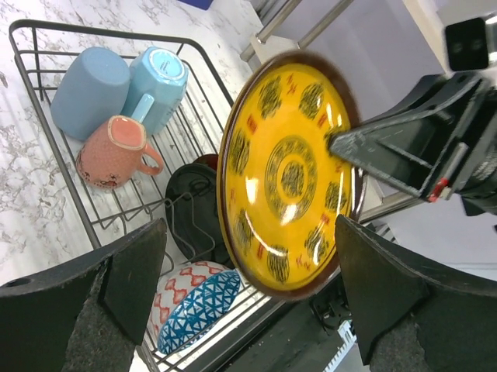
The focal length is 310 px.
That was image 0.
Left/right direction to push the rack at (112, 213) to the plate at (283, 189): right.
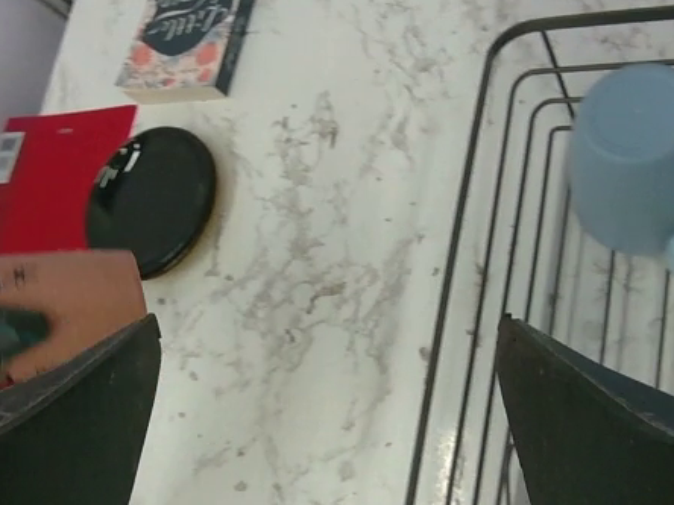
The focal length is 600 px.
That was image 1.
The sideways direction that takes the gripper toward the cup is right.
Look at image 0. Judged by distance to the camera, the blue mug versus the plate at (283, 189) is farther.
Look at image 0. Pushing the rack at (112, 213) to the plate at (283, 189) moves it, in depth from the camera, closer
